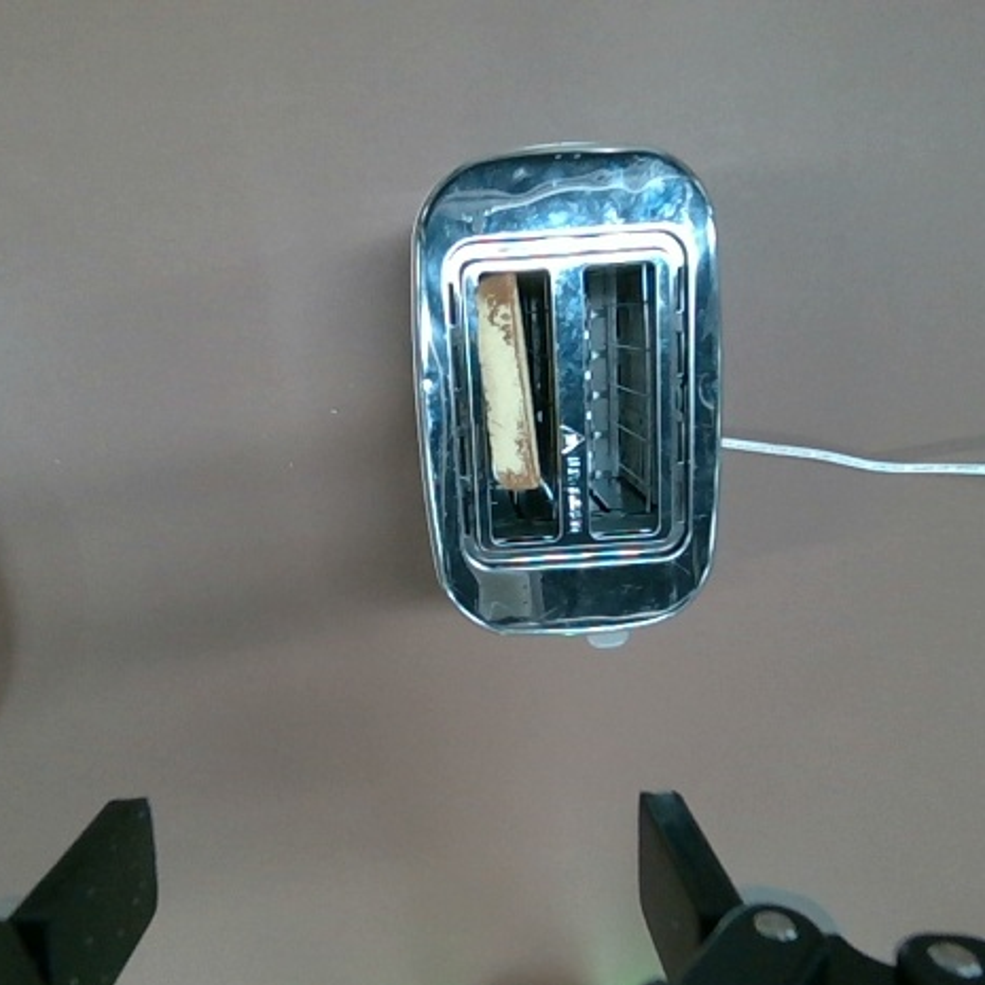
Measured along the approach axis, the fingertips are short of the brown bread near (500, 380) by 26.1 cm.
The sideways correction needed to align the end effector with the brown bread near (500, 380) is 3.8 cm to the right.
